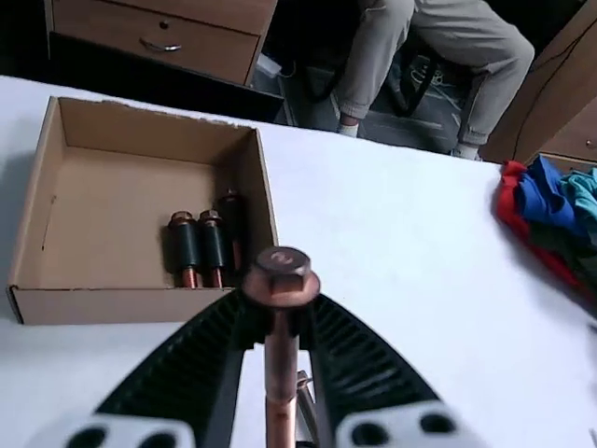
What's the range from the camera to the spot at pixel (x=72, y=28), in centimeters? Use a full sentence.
The spot at pixel (x=72, y=28) lies at roughly 104.7 cm from the camera.

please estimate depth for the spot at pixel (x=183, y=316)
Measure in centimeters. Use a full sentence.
From where the picture was taken, the spot at pixel (x=183, y=316) is about 28.4 cm away.

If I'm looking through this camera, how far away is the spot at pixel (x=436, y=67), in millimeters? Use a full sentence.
Along the camera's viewing axis, the spot at pixel (x=436, y=67) is 1776 mm out.

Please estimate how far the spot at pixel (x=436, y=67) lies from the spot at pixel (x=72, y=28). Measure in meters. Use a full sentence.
The 3D distance between the spot at pixel (x=436, y=67) and the spot at pixel (x=72, y=28) comes to 1.363 m.

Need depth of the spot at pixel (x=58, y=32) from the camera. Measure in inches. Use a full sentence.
The camera is separated from the spot at pixel (x=58, y=32) by 41.0 in.

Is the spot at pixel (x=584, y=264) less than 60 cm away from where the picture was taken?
yes

